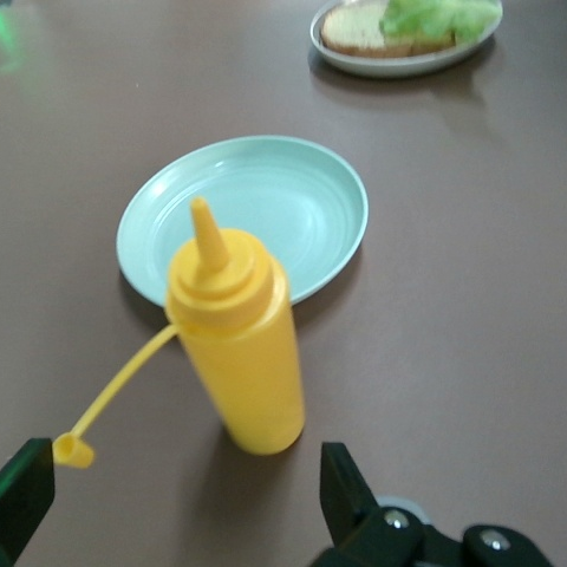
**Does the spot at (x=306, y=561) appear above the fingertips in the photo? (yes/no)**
No.

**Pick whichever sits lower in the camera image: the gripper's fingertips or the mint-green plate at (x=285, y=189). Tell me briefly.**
The gripper's fingertips are lower in the camera image.

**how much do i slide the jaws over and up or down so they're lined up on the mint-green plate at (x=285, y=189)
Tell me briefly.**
Just 2.7 in to the right and 4.5 in up.

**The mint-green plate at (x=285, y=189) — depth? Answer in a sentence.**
I'd estimate 15.5 in.

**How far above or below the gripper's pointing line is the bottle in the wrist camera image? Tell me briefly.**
2.2 in up in the tool frame.

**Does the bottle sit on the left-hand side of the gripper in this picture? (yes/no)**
No

